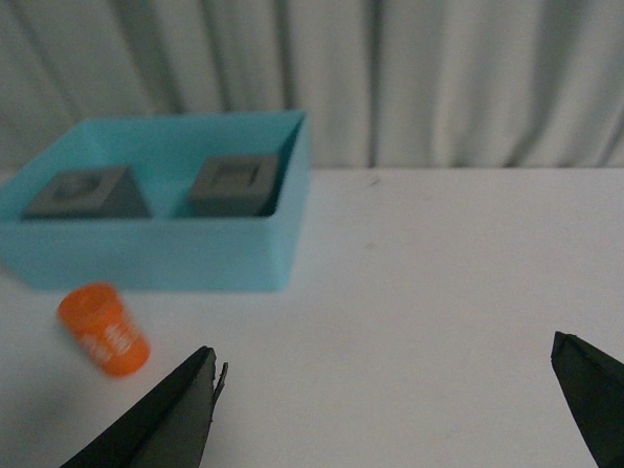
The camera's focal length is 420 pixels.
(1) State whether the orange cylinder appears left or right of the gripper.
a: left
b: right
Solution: a
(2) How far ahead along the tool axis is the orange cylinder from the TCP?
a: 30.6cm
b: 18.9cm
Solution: b
